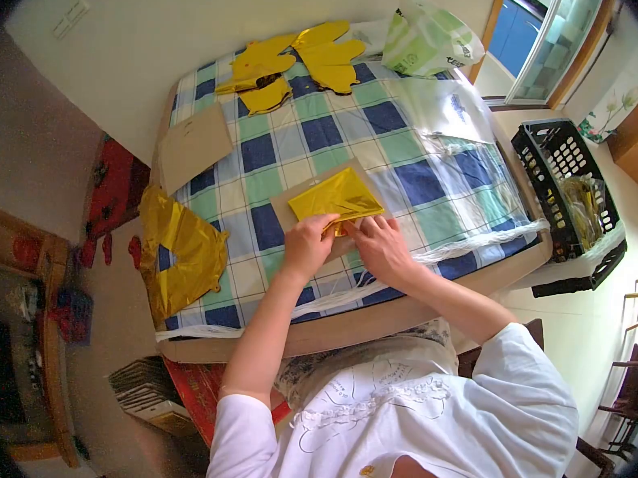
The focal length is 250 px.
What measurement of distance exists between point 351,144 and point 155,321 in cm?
58.5

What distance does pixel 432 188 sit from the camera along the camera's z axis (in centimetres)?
44.0

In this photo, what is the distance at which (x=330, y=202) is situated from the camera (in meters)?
0.46

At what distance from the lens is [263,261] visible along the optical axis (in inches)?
17.71

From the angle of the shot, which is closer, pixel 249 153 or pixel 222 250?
pixel 222 250

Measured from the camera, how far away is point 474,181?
1.463ft

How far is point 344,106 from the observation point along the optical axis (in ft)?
1.69

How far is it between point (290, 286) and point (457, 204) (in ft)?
1.13

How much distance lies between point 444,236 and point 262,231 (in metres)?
0.34

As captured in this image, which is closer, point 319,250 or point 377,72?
point 319,250

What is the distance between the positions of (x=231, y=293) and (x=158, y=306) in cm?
19.9

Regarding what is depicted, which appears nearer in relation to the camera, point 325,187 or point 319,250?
point 319,250

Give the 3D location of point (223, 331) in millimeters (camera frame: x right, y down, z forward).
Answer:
(-178, 173, 418)

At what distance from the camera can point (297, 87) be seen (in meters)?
0.55

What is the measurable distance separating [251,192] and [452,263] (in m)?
0.41

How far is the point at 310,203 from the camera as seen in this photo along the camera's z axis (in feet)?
1.52

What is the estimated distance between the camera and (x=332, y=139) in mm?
498

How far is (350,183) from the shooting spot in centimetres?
46.0

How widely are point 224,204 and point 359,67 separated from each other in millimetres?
504

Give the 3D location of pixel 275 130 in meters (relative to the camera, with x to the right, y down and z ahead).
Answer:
(-0.098, -0.244, 0.519)

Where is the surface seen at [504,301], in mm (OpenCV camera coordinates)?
(987, 337, 1026)
